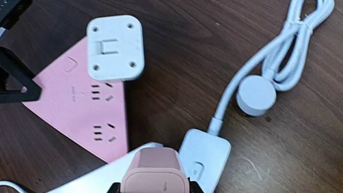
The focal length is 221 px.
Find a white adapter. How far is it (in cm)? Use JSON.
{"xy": [115, 48], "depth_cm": 21.4}
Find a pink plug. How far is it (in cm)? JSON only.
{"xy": [152, 190], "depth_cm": 7.9}
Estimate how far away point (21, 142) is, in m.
0.297
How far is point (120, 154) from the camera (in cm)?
21.4
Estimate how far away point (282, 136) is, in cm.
19.4
